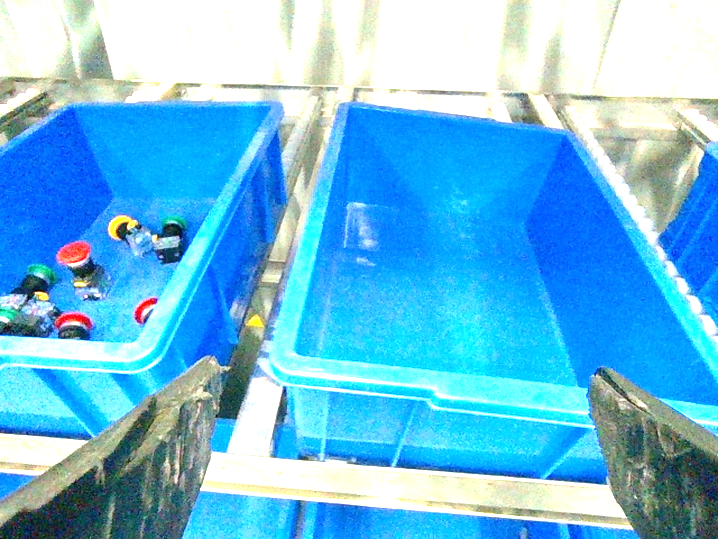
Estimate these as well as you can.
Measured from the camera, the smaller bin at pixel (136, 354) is 30.7 cm away.
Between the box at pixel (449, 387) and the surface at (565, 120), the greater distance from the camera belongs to the surface at (565, 120).
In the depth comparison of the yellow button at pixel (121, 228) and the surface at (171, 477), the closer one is the surface at (171, 477).
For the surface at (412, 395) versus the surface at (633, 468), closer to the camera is the surface at (633, 468).
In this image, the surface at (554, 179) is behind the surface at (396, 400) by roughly 32.4 cm.
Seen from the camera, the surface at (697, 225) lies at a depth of 60.8 cm.
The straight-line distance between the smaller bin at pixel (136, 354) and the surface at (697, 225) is 69.8 cm.
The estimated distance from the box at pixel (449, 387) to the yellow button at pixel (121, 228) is 56.1 cm.
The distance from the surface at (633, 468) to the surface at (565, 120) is 97.9 cm.
